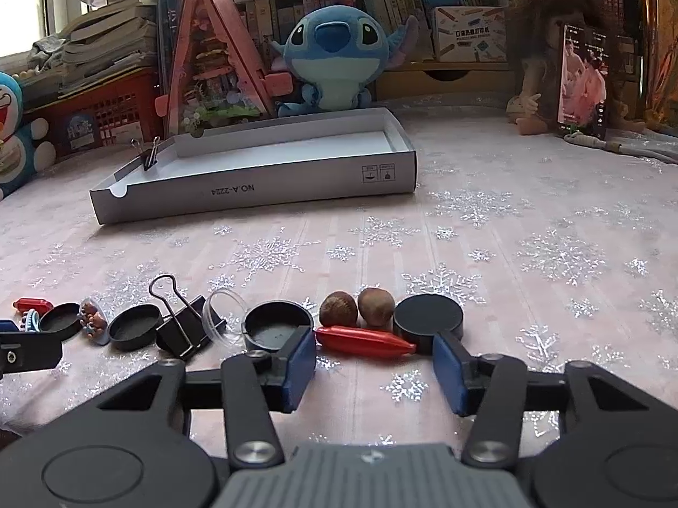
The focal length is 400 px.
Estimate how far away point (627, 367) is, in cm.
14.8
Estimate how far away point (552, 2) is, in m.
0.460
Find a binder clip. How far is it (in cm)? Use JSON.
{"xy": [182, 335], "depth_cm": 17.6}
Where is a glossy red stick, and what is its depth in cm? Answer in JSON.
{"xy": [350, 340], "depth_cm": 17.5}
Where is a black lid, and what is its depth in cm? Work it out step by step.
Position in the image: (425, 314)
Opposite edges: (393, 324), (462, 324)
Size in pixels = 462 - 393 = 69 px
True size: about 3.2 cm
Depth = focal length * true size / size in pixels = 400 * 3.2 / 69 = 18.6 cm
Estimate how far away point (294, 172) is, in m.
0.317
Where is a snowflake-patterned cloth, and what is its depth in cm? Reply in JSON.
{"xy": [628, 265], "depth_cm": 21.7}
